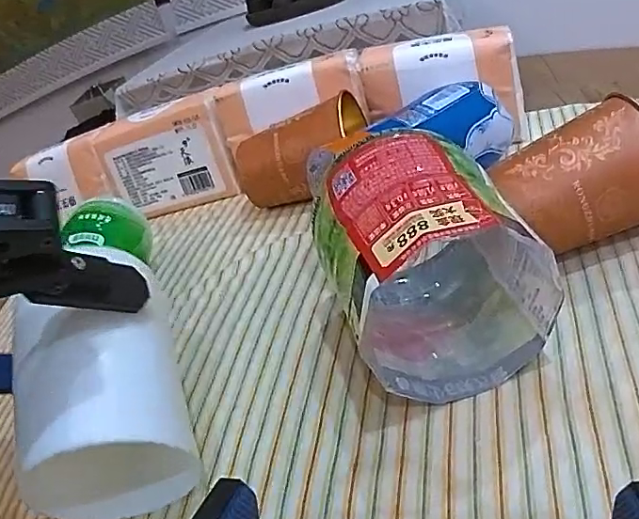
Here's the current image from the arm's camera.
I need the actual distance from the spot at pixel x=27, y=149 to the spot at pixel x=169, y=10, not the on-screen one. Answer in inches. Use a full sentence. Taking depth into account, the spot at pixel x=27, y=149 and the spot at pixel x=169, y=10 are 33.5 inches apart.
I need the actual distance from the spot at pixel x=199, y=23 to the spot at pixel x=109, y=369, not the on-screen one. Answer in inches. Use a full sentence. Taking depth into account, the spot at pixel x=199, y=23 and the spot at pixel x=109, y=369 are 71.5 inches apart.
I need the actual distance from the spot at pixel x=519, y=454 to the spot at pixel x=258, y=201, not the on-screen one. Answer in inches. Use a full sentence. Taking depth into account, the spot at pixel x=519, y=454 and the spot at pixel x=258, y=201 are 11.0 inches apart.
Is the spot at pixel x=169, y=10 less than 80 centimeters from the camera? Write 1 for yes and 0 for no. 0
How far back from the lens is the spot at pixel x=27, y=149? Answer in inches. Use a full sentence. The spot at pixel x=27, y=149 appears at a camera distance of 84.0 inches.
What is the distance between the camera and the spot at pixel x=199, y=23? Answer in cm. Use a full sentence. In camera coordinates, the spot at pixel x=199, y=23 has a depth of 178.6 centimeters.
